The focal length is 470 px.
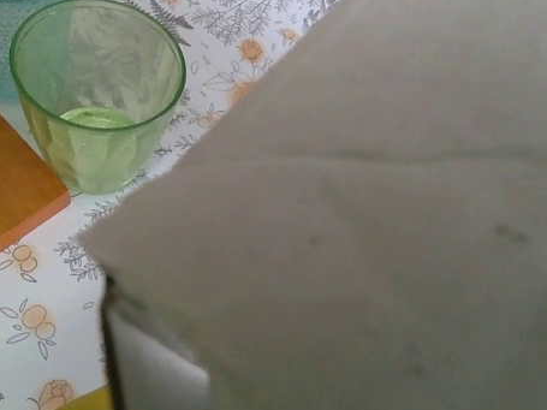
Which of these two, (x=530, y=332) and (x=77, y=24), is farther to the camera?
(x=77, y=24)

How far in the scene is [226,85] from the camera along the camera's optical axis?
357 millimetres

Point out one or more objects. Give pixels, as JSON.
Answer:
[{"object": "green glass", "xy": [97, 91]}, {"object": "cardboard", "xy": [386, 213]}]

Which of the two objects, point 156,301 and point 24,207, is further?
point 24,207

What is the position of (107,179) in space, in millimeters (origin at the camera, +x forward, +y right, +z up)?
(260, -95, 14)

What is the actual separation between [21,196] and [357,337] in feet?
0.728

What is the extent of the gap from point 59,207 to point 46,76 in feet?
0.248

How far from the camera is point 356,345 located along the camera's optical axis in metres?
0.097

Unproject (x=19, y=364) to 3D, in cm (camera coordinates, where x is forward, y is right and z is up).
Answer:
(23.3, -13.1, -8.3)

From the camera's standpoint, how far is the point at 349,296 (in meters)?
0.102

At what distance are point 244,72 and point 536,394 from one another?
1.037 feet

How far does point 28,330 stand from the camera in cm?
24.0

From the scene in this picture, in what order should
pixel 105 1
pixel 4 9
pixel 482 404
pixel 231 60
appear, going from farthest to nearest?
1. pixel 231 60
2. pixel 105 1
3. pixel 4 9
4. pixel 482 404

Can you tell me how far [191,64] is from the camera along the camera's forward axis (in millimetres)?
354

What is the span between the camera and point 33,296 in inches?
9.75

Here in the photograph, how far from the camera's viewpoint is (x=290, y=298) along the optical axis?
0.100 m

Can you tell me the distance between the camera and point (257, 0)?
0.411 metres

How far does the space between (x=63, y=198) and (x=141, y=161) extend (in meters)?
0.052
